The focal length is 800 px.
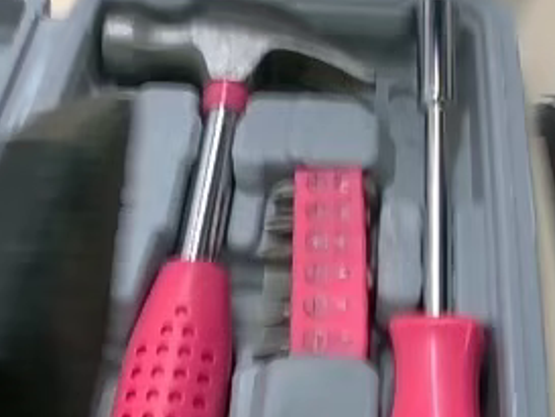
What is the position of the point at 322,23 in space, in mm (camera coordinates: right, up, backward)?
(13, 52, -219)

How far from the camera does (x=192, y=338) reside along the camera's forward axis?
15.7cm

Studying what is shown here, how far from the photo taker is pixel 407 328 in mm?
156

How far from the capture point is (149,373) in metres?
0.15

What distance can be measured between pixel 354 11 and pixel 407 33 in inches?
0.62

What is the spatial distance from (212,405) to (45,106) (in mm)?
89

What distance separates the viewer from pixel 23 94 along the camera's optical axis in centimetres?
20.3

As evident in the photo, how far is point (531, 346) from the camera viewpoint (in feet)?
0.51

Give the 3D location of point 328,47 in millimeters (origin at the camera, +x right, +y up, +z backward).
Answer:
(14, 42, -207)

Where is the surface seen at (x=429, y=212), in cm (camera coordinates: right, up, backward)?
(3.4, -0.1, -17.8)

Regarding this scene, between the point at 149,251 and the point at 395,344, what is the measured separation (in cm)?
5.6

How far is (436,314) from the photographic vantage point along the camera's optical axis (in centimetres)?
16.3

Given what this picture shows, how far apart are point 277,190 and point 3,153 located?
109 millimetres

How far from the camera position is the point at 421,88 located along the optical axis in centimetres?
20.1

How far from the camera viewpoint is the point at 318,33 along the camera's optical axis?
0.21 m

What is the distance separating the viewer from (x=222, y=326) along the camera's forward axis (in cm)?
16.2

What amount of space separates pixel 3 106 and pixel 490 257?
126 mm
